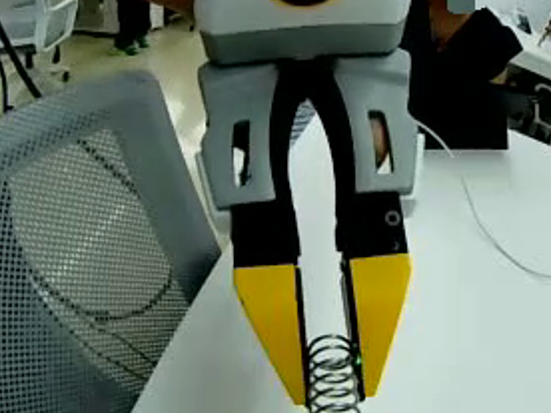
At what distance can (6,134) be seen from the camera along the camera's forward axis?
0.21 m

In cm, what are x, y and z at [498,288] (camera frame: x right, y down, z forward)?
(20.8, 7.6, 35.2)

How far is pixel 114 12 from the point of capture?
10.600ft

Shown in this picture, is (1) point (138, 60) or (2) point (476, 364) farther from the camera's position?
(1) point (138, 60)

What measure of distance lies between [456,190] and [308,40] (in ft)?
1.29

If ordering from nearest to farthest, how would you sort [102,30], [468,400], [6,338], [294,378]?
[294,378] < [6,338] < [468,400] < [102,30]

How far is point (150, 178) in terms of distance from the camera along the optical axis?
0.30 m

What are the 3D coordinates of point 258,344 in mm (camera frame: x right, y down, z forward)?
(-13, 95, 282)

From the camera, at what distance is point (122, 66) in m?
2.79

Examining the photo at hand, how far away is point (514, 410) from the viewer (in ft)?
0.81

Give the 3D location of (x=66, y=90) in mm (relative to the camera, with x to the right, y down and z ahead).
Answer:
(-135, -75, 240)

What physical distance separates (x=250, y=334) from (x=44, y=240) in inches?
6.10

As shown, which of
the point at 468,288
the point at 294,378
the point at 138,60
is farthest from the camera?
the point at 138,60

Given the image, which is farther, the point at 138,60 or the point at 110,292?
the point at 138,60

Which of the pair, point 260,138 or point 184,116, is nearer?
point 260,138

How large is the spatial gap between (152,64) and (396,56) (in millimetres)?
3014

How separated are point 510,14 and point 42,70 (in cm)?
381.6

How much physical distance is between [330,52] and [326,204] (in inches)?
10.87

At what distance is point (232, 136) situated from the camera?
15.4 centimetres

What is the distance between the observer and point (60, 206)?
248 mm

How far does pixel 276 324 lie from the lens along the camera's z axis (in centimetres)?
13.3

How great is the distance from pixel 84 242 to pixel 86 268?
18 mm

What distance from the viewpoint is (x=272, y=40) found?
0.484ft
